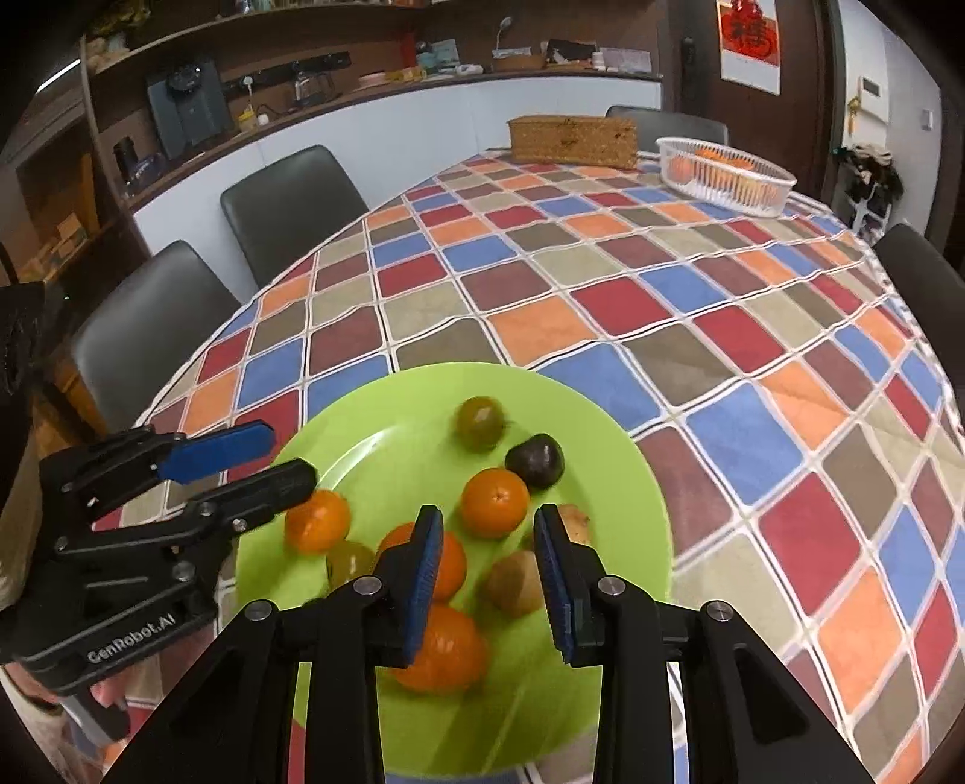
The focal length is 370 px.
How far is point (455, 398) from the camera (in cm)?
21.6
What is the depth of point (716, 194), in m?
0.433
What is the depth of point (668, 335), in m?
0.251
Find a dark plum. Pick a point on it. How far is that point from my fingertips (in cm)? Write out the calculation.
Where the fingertips would meet: pixel (491, 518), depth ≈ 12.9 cm
Dark plum: pixel (534, 459), depth ≈ 17.0 cm
Ahead = object depth - fingertip depth = 17.0 - 12.9 = 4.1 cm
Right of the fingertips ≈ 2.0 cm
Down from the fingertips ≈ -1.6 cm
Straight-line distance = √(ahead² + right² + down²) = √(4.1² + 2.0² + (-1.6)²) = 4.8 cm
